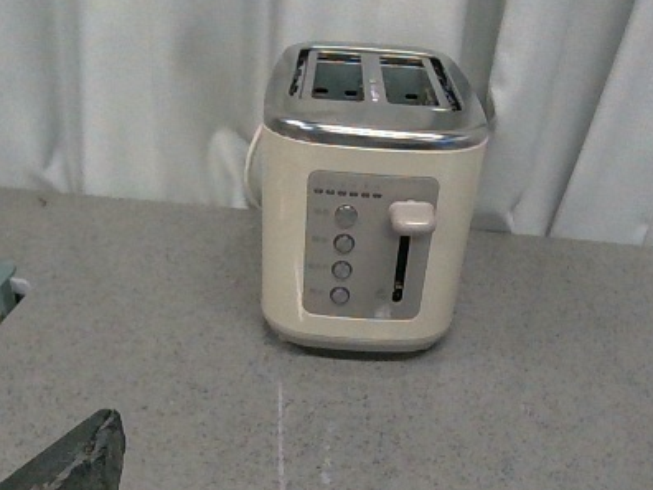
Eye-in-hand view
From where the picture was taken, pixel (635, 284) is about 64.5 cm away.
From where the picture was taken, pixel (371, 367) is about 49.9 cm away.
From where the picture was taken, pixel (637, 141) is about 65.0 cm away.
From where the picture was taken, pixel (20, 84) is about 69.6 cm away.
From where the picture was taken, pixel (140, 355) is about 49.7 cm away.
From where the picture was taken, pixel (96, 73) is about 67.8 cm away.
